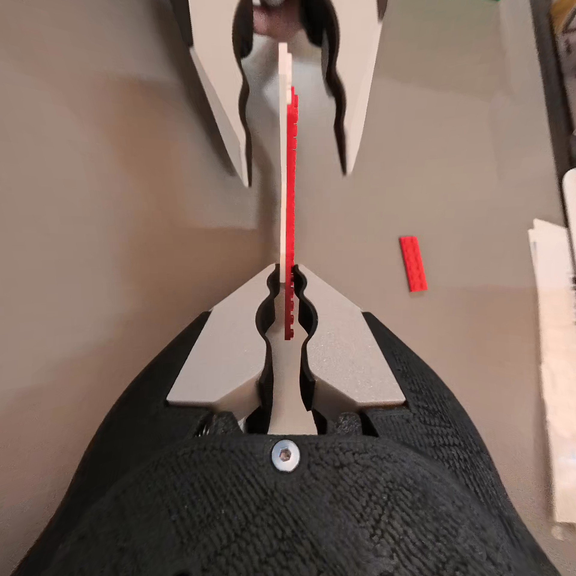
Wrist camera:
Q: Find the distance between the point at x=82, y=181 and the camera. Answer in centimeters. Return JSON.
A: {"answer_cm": 15.6}
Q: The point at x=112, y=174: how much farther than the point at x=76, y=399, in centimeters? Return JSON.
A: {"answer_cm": 2.3}
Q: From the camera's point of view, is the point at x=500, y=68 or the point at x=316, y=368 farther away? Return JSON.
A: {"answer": "point at x=500, y=68"}
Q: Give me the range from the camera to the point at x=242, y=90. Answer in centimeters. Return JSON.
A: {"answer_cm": 12.1}
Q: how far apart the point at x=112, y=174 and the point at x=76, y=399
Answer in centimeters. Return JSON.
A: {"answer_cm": 14.2}
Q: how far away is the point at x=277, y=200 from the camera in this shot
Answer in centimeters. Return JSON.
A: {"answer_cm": 19.0}
